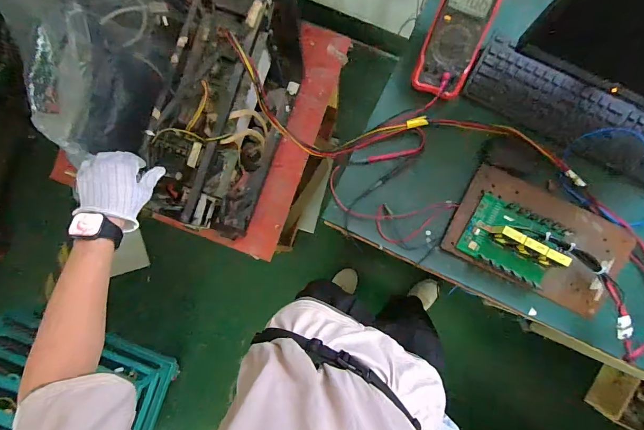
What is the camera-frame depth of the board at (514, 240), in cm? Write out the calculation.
Edges: (470, 215), (570, 264)
Actual span parallel to the image plane ≈ 21.2 cm
Apparent span = √((570 − 470)² + (264 − 215)²) = 111 px
Focal length ≈ 350 px
Depth = focal length × actual span ÷ apparent span = 350 × 21.2 ÷ 111 = 66.8 cm
